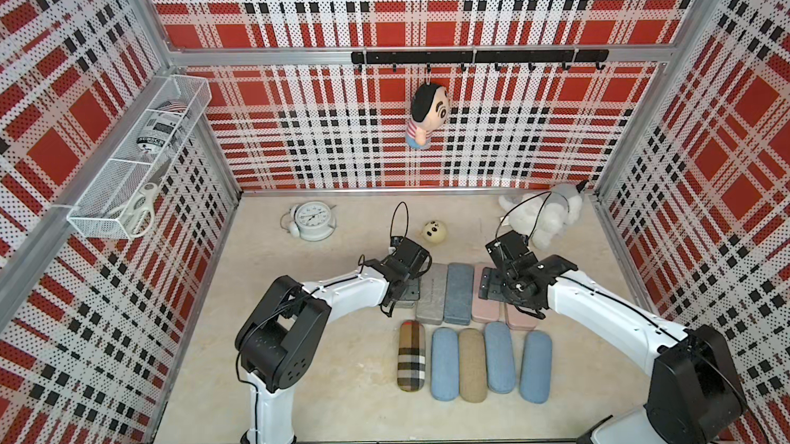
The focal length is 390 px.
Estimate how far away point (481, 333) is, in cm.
90.9
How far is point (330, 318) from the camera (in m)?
0.527
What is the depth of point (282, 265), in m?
1.094
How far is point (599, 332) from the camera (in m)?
0.540
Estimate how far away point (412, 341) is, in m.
0.877
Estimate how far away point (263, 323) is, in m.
0.524
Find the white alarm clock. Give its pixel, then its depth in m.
(310, 221), 1.109 m
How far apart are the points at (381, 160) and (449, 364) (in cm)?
65.0
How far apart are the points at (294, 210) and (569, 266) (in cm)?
78.1
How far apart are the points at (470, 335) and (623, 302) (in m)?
0.436
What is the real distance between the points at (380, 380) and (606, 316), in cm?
52.6
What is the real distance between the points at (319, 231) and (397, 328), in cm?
35.7
